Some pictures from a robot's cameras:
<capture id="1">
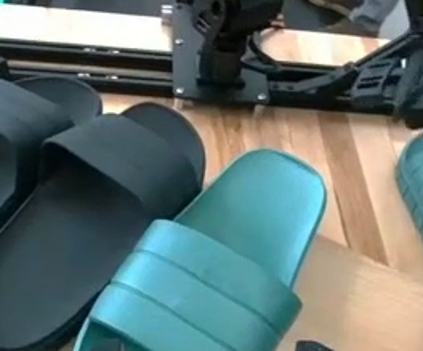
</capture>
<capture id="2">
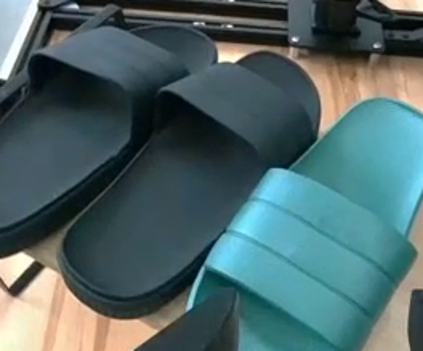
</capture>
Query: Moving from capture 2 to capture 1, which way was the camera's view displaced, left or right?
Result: Right
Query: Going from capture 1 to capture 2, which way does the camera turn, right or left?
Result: Left
